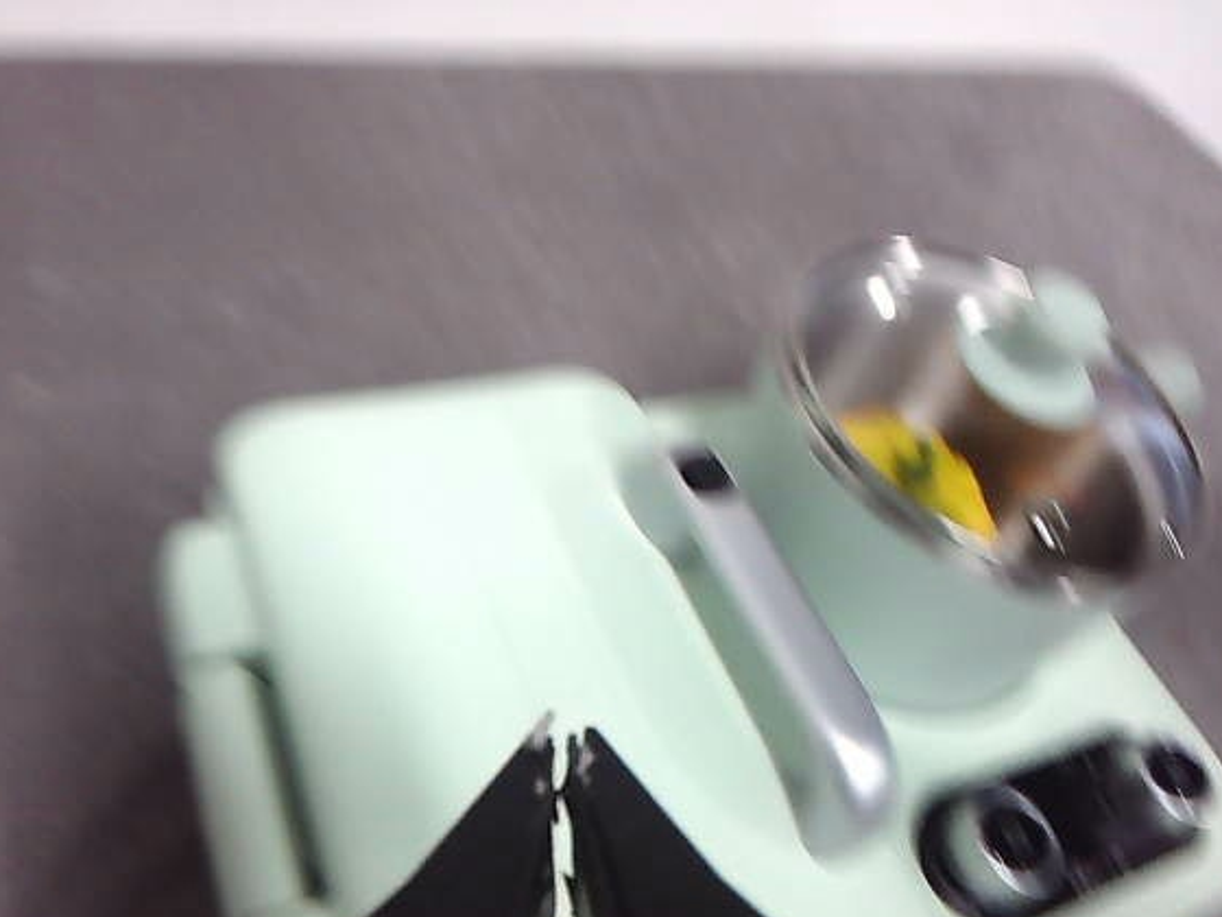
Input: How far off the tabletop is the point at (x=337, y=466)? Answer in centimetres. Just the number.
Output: 8.8
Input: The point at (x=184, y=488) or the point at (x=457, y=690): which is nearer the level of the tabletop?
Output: point at (x=184, y=488)
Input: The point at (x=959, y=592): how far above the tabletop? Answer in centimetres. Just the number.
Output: 12.8
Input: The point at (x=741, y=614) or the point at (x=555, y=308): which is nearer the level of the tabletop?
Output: point at (x=555, y=308)
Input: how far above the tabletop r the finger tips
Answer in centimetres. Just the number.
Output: 23.8
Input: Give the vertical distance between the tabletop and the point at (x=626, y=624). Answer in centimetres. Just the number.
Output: 9.0
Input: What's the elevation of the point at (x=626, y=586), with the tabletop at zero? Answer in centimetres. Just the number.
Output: 9.0
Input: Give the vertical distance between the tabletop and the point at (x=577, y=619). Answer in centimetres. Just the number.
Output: 9.0
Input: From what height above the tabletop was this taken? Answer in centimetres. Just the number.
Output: 35.6
